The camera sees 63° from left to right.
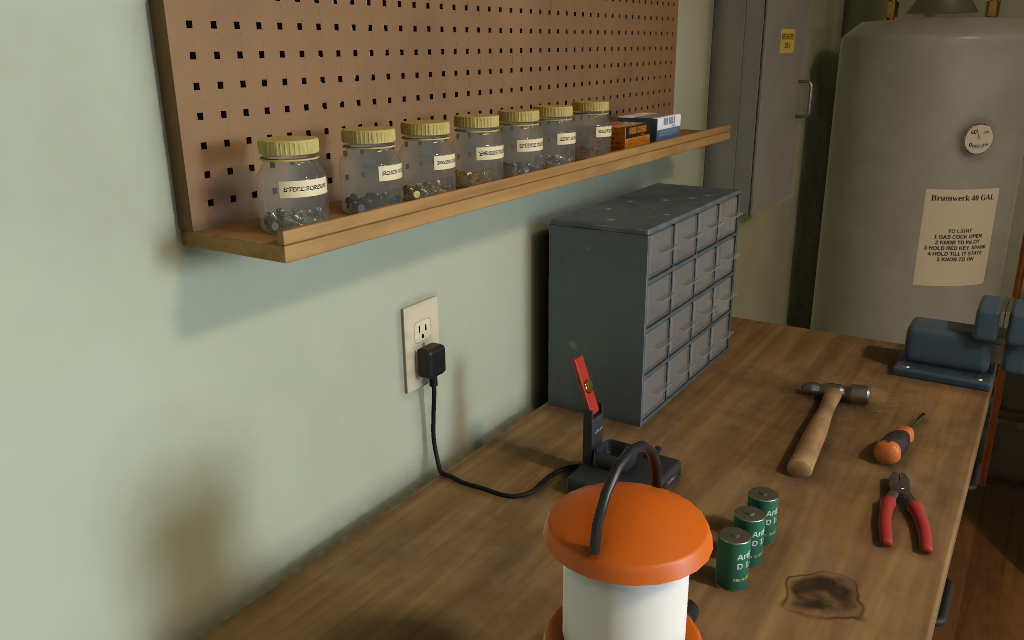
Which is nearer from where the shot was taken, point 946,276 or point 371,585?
point 371,585

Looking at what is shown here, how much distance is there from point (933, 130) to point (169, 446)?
80.58 inches

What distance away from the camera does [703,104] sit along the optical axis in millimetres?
1796

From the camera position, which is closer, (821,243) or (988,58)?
(988,58)

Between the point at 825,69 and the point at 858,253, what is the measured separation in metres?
0.670

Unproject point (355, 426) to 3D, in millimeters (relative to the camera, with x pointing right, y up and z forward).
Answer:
(-187, -127, 1002)

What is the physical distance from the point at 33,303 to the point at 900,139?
2122 mm

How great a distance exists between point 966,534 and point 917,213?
1.014 meters

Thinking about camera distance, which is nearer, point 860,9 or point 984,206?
point 984,206

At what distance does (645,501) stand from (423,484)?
1.863 ft

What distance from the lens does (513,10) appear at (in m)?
1.106

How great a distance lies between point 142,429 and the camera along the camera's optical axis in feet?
2.476

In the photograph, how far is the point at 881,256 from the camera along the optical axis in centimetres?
229.4

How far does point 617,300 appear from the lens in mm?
1216

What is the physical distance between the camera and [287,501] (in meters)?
0.925

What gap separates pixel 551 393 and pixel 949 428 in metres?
0.593

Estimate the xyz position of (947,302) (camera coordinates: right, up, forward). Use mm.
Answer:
(1181, 47, 2272)

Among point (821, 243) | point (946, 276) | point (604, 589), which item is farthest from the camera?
point (821, 243)

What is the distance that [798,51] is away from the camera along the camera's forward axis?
193.0cm

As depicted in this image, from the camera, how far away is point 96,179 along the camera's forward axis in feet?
2.234

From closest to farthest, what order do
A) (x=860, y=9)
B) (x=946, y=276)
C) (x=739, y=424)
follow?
(x=739, y=424), (x=946, y=276), (x=860, y=9)

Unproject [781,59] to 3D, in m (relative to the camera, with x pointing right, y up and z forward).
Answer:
(0.588, 0.568, 1.828)

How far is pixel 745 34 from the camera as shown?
68.23 inches
